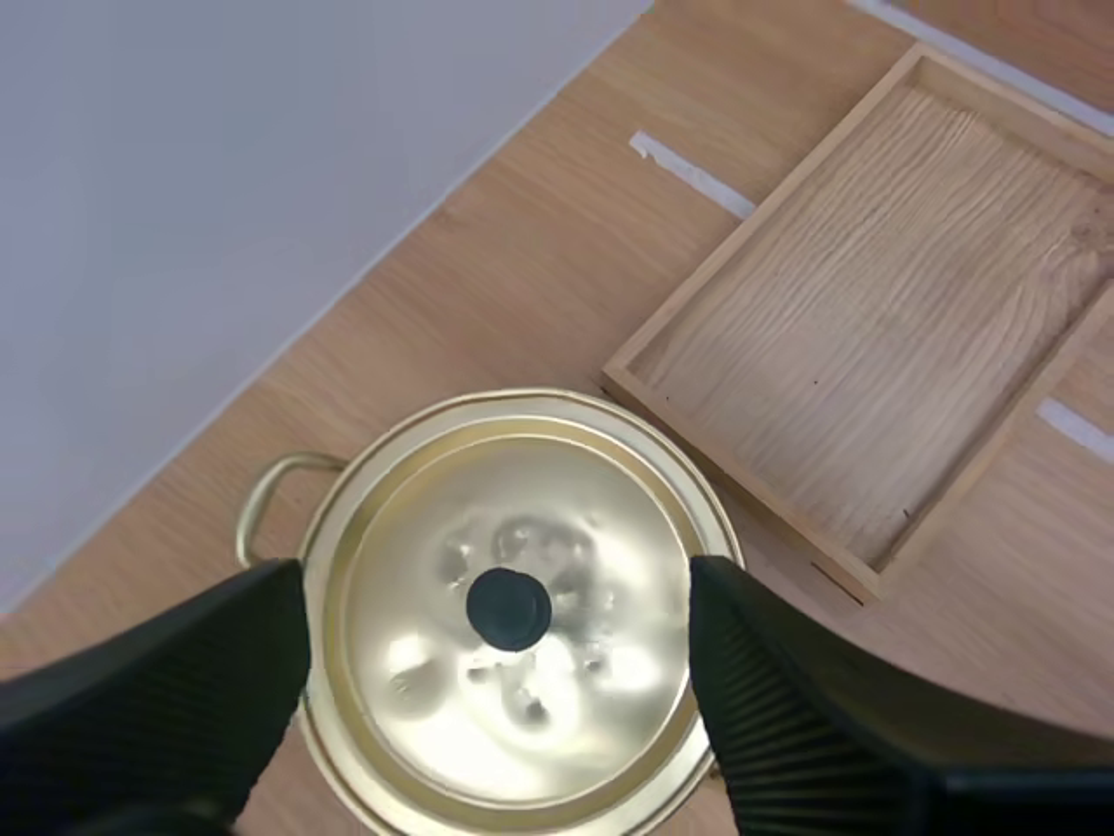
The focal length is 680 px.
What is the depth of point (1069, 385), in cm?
32.5
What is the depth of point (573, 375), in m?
0.35
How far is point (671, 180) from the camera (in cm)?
38.2
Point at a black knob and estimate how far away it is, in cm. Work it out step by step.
Pixel: (509, 606)
Endpoints: (467, 600), (550, 621)
Size in pixels = sqrt((550 - 467)^2 + (621 - 600)^2) = 86 px
Real size: about 3.0 cm
Depth = focal length * real size / size in pixels = 680 * 3.0 / 86 = 23.7 cm
